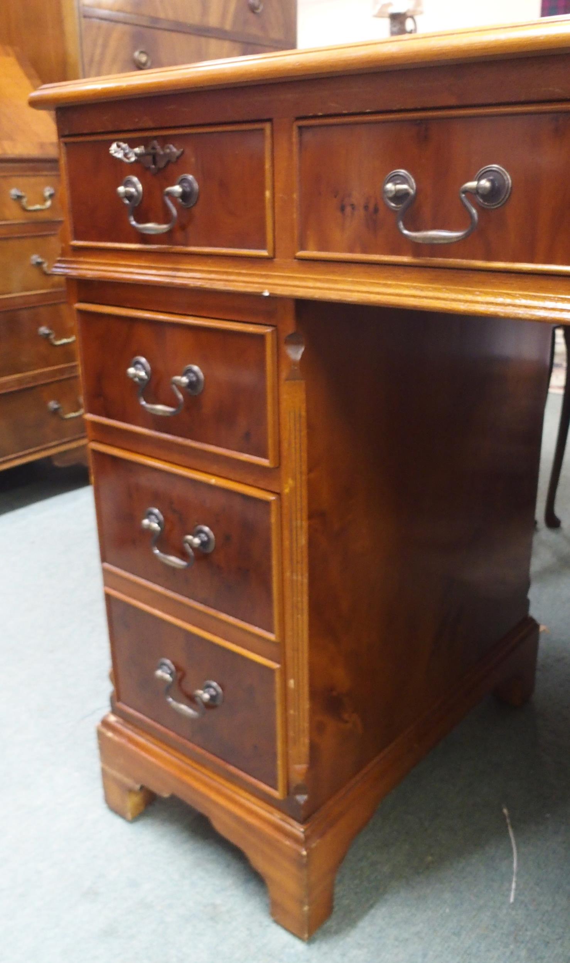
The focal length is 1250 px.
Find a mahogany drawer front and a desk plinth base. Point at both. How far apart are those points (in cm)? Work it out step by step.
Mahogany drawer front: pixel (201, 160), depth ≈ 120.8 cm
Desk plinth base: pixel (334, 821), depth ≈ 138.2 cm
Gap across the image ≈ 69.9 cm
Depth gap = 138.2 − 120.8 = 17.4 cm
Straight-line distance = √(gap across the image² + depth gap²) = √(69.9² + 17.4²) = 72.0 cm
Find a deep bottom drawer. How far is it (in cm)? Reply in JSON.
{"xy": [194, 669], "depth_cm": 141.7}
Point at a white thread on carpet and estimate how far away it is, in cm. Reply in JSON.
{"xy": [513, 855], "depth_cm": 148.1}
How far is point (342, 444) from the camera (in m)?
1.284
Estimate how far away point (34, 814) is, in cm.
156.8
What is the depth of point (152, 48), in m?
1.844
